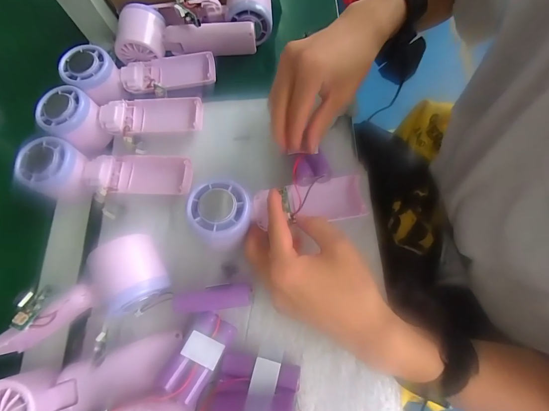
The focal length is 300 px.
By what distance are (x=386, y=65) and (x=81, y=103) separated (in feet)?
1.06

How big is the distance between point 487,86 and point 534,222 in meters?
0.12

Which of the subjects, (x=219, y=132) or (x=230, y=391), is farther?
(x=219, y=132)

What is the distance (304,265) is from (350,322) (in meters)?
0.05

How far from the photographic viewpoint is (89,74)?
323 millimetres

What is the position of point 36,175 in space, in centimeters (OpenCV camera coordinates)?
(-23.1, -2.9, 28.9)

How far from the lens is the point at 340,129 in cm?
31.2

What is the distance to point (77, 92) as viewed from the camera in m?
0.32

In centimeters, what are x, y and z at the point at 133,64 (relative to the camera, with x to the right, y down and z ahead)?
(-16.6, -16.6, 35.0)

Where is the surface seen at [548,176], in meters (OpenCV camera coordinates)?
(0.191, -0.020, 0.207)

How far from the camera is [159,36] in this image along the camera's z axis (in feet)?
1.17

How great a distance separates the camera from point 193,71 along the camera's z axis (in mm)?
367

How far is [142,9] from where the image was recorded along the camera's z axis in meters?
0.35

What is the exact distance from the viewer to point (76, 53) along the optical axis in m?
0.33

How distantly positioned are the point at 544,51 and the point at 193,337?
342 mm

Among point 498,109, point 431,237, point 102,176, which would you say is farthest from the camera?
point 431,237

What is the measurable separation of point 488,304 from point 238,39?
0.40m

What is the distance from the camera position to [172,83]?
14.74 inches

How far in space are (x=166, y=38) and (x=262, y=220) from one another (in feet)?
0.83

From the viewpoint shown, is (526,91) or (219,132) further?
(219,132)

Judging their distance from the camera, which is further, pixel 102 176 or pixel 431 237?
pixel 431 237

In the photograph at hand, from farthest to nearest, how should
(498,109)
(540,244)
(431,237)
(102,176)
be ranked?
1. (431,237)
2. (102,176)
3. (498,109)
4. (540,244)

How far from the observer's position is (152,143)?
0.33 m
